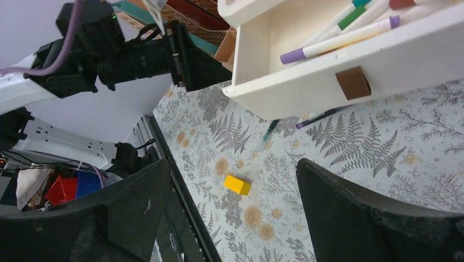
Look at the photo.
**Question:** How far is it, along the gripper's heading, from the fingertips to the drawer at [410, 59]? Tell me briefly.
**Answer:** About 7.7 cm along the axis.

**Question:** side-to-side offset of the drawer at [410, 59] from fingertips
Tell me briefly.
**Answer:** 13.5 cm to the right, approximately.

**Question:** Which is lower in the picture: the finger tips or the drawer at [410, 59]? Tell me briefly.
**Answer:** The finger tips are lower in the picture.

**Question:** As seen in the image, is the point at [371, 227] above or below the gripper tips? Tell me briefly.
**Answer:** The point at [371, 227] appears below the gripper tips in the image.

